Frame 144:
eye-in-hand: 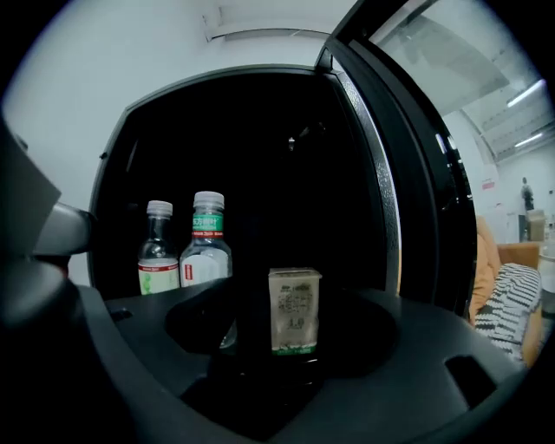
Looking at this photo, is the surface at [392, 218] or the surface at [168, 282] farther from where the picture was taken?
The surface at [168, 282].
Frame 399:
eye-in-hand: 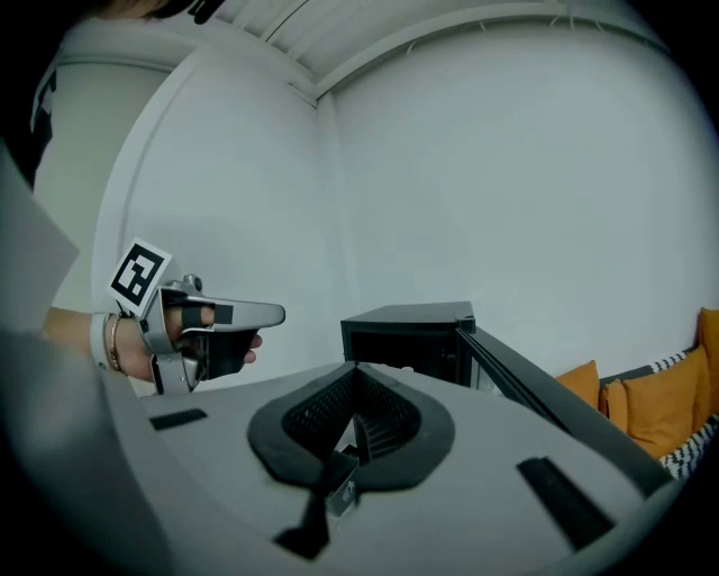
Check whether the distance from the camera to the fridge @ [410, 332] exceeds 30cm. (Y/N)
Y.
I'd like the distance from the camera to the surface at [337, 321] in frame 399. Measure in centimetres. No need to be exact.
92cm.
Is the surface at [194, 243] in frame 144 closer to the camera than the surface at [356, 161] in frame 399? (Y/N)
Y.
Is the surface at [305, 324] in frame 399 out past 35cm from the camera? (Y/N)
Y.
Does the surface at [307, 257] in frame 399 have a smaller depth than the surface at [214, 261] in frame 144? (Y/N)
N.
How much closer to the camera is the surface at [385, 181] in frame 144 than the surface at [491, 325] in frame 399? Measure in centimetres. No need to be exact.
47cm.
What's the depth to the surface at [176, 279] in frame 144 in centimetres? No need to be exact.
15cm.
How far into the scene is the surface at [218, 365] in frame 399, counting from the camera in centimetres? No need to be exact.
16cm.
